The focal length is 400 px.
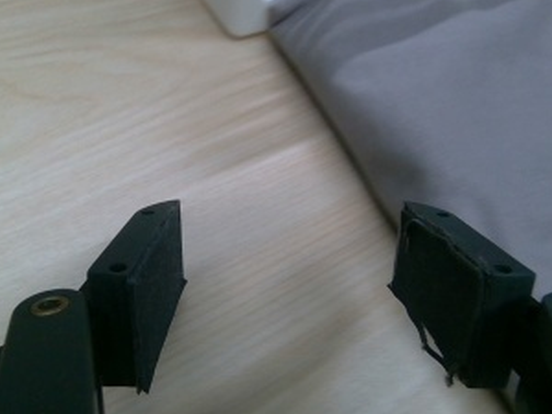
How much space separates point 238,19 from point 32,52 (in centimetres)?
7.5

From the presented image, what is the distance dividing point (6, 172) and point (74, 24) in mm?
66

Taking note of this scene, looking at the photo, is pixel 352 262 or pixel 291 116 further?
pixel 291 116

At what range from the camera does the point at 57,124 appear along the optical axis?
126 millimetres

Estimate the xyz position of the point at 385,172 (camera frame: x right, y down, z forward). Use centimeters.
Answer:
(3.5, -1.1, 12.9)

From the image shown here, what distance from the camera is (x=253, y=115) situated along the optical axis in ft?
0.47

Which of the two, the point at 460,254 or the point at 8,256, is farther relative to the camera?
the point at 8,256

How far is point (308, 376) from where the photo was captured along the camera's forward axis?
0.11 metres

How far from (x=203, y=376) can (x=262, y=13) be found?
0.13 metres

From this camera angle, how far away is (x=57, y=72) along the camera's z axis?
135 millimetres

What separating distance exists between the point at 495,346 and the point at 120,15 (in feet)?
0.54

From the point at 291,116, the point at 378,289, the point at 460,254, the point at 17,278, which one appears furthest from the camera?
the point at 291,116

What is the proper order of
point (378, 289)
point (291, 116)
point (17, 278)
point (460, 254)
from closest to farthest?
point (460, 254) < point (17, 278) < point (378, 289) < point (291, 116)

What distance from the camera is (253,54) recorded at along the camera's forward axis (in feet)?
0.52

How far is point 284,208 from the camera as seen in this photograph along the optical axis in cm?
12.9

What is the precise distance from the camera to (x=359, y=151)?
0.14 meters

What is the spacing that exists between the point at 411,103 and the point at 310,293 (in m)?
0.07

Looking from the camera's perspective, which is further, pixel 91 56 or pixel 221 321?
pixel 91 56

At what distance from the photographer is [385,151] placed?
12.7 cm

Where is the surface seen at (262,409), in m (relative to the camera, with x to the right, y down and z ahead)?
(-0.004, 0.052, 0.101)

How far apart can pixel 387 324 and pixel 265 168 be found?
62 mm

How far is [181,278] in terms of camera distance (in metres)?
0.11

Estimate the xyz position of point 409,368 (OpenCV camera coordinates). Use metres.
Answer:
(0.038, 0.046, 0.114)
